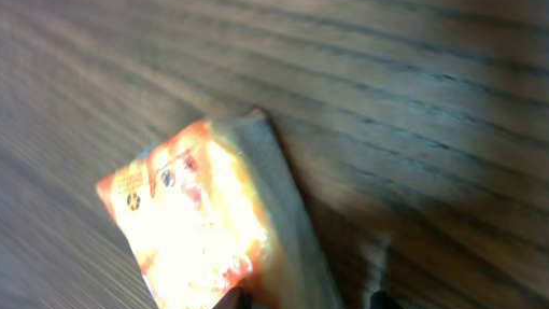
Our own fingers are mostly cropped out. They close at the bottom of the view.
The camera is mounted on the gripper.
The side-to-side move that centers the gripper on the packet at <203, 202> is 1 inch left.
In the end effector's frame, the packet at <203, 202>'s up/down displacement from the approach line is 1 inch up.
